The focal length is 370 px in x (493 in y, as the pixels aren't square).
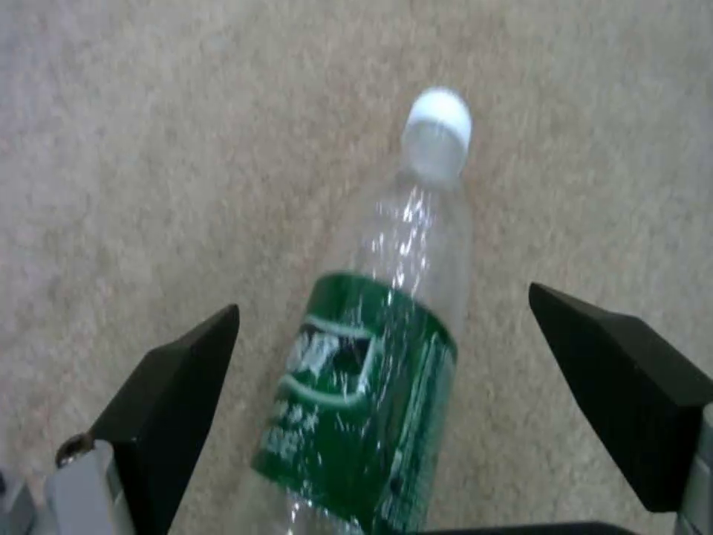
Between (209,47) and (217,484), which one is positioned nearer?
(217,484)

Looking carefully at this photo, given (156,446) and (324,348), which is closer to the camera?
(156,446)

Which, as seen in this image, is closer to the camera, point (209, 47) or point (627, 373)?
point (627, 373)

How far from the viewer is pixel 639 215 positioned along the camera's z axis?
207mm

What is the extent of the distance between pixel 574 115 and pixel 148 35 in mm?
263

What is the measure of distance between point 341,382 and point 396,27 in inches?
7.60

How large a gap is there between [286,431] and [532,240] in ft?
0.507

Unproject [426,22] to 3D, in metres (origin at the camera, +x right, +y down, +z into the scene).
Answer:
(0.046, -0.118, 0.239)

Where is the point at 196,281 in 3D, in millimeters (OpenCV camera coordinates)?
(-78, 7, 178)

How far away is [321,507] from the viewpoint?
97 mm

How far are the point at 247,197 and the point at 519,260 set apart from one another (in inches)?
5.75

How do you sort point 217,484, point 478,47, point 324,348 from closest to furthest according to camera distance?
1. point 324,348
2. point 217,484
3. point 478,47

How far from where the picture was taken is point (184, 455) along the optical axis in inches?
3.48

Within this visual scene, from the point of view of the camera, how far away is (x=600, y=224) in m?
0.204

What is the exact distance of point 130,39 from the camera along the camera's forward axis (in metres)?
0.218

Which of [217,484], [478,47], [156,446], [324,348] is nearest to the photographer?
[156,446]

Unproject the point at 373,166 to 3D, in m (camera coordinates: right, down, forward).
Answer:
(0.009, -0.040, 0.204)

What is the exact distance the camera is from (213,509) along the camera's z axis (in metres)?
0.150

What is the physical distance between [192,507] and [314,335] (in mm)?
87

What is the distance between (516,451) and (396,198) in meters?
0.103

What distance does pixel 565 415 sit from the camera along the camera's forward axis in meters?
0.172

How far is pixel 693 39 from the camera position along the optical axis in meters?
0.252

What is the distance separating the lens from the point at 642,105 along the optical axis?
0.231 m
